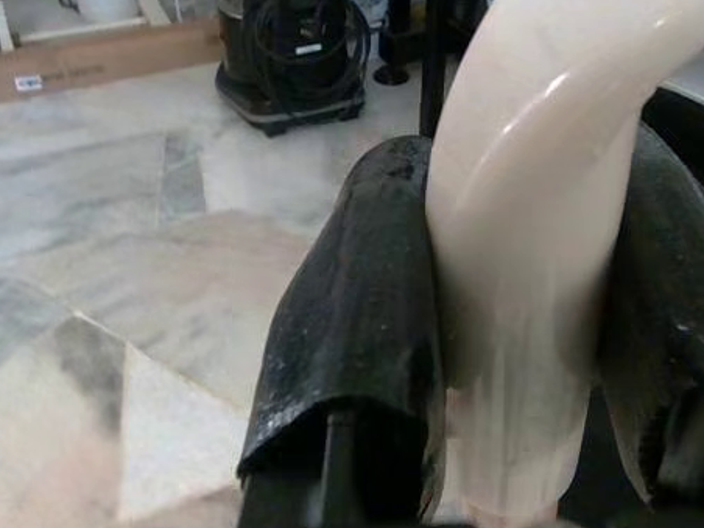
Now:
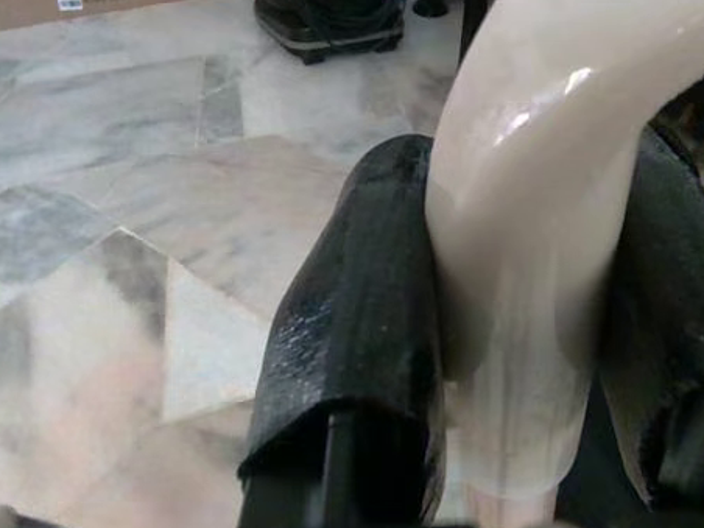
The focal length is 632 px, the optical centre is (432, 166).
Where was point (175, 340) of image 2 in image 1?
[132, 432]
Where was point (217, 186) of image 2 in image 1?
[178, 264]
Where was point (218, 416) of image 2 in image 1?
[179, 513]
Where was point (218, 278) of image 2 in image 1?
[179, 362]
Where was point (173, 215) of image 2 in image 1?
[132, 297]
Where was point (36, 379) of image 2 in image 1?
out of view
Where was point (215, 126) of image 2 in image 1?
[176, 203]
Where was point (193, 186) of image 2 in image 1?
[153, 265]
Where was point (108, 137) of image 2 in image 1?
[64, 219]
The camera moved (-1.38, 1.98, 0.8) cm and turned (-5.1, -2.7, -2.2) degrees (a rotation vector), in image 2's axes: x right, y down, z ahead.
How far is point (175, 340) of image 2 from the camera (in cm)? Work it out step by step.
In image 1: (132, 432)
Lens distortion: small
With the camera's turn undone = (132, 432) rotated by (5.1, 2.7, 2.2) degrees = (168, 353)
Shift in y = 353 - 340 = 13 px
Pixels from centre = 353 - 166 = 187 px
Depth = (focal length · move down - pixels from centre · move ahead) / shift = (632 · 1.98 - 187 · 0.8) / 13 = (1251.36 - 149.6) / 13 = 1101.76 / 13 = 84.8 cm
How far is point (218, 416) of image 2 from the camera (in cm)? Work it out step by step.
In image 1: (179, 513)
Lens distortion: small
With the camera's turn undone = (179, 513) rotated by (5.1, 2.7, 2.2) degrees = (211, 429)
Shift in y = 429 - 416 = 13 px
Pixels from centre = 429 - 166 = 263 px
Depth = (focal length · move down - pixels from centre · move ahead) / shift = (632 · 1.98 - 263 · 0.8) / 13 = (1251.36 - 210.4) / 13 = 1040.96 / 13 = 80.1 cm
